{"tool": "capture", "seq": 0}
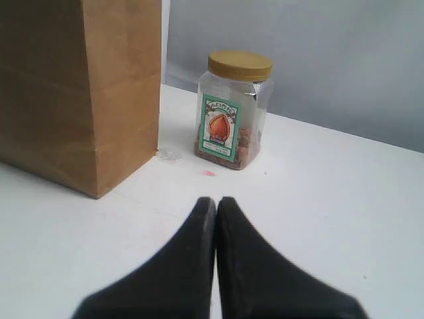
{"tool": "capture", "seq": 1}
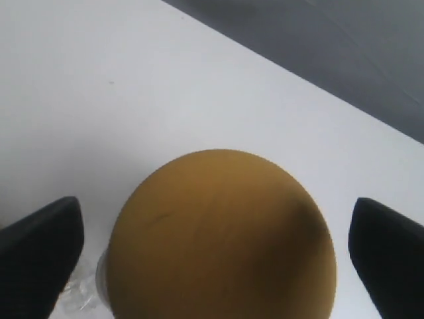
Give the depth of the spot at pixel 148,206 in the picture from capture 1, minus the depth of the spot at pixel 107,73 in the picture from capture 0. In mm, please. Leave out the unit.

-225

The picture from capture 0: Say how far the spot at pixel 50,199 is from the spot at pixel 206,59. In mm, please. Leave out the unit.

595

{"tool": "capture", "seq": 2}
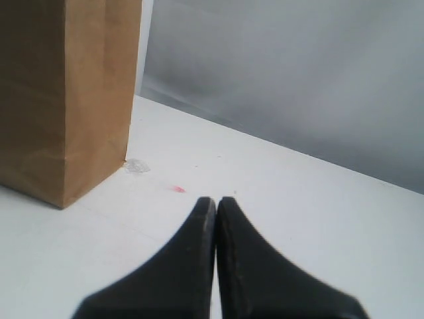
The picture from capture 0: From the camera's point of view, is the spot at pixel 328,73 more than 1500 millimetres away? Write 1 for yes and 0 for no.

0

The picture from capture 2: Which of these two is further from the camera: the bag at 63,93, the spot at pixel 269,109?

spot at pixel 269,109

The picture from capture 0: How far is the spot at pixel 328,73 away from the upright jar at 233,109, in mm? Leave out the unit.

388

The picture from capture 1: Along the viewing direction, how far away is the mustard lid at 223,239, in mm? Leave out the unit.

133

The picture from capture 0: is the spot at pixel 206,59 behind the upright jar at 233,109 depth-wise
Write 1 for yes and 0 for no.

1

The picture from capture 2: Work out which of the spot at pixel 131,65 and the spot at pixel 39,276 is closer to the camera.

spot at pixel 39,276

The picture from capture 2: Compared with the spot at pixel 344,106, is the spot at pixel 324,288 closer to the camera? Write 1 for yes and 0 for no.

1

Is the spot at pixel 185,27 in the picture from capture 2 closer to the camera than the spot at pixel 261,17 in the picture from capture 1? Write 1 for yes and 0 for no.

0

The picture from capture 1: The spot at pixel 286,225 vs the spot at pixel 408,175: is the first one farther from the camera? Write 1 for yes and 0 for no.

0

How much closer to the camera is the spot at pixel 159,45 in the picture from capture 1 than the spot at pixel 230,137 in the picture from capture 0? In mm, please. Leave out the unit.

125

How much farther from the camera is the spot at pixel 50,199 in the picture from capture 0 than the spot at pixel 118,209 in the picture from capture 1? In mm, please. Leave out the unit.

113

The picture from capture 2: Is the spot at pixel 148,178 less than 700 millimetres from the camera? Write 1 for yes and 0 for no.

1

